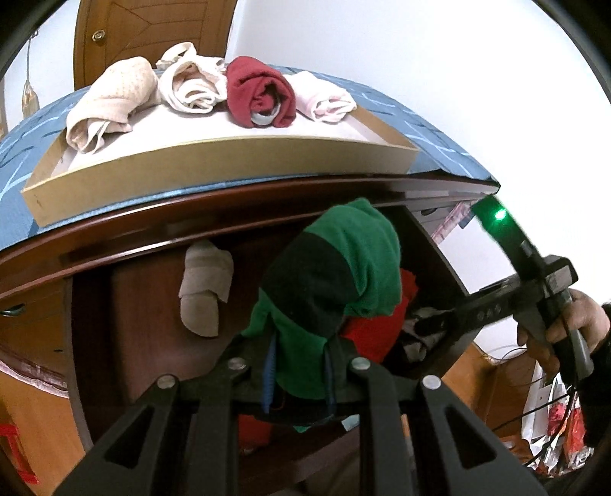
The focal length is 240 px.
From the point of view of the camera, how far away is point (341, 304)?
0.342ft

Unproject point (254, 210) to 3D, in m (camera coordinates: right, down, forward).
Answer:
(-0.033, -0.037, 0.170)

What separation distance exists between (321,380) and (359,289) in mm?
46

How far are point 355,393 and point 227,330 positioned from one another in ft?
0.601

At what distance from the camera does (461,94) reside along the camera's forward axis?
43.7 cm

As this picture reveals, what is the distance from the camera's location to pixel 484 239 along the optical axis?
55.9 cm

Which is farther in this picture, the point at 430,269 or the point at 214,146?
the point at 430,269

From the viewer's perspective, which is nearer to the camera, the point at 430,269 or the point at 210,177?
the point at 210,177

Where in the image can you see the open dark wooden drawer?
(96, 305)

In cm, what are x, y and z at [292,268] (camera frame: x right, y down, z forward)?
(-0.3, 0.4, 10.5)

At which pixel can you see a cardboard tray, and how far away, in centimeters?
[229, 164], 12.2 centimeters

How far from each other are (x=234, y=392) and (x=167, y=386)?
25mm

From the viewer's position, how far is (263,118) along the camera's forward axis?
0.174 m

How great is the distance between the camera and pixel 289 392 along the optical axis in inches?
4.06

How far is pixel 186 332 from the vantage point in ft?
0.696

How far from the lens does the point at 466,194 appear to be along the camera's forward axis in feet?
1.233

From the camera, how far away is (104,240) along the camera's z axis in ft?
0.371

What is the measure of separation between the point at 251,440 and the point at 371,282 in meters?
0.162

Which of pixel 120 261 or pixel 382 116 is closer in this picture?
pixel 120 261
